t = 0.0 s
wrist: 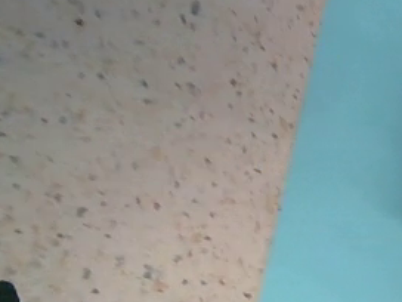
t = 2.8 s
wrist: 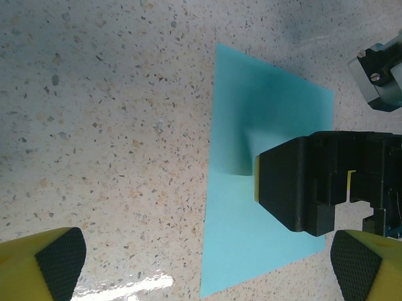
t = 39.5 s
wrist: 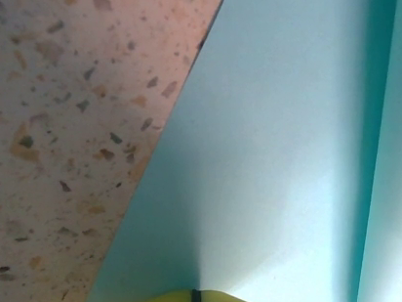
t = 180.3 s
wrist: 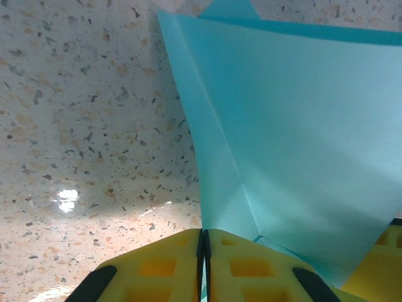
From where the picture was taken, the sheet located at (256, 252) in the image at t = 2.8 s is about 23.5 centimetres away.
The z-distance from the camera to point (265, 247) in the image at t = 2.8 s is 24.3 centimetres.
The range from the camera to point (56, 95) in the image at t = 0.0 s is 17.9 centimetres.
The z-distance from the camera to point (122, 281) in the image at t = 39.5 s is 7.8 centimetres.
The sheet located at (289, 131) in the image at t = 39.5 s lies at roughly 8.0 centimetres from the camera.
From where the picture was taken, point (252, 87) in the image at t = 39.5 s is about 7.1 centimetres away.
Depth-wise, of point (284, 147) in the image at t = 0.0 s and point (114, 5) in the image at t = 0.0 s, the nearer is point (114, 5) in the image at t = 0.0 s.
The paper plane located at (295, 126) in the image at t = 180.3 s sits 11.1 centimetres from the camera.
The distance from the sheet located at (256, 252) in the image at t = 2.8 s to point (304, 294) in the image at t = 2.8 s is 11.3 centimetres.
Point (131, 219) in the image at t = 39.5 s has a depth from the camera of 7.3 centimetres.
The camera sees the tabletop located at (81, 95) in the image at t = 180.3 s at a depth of 8.5 centimetres.
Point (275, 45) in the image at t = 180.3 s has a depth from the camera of 9.5 centimetres.
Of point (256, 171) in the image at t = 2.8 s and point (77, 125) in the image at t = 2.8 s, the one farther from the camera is point (256, 171) in the image at t = 2.8 s.
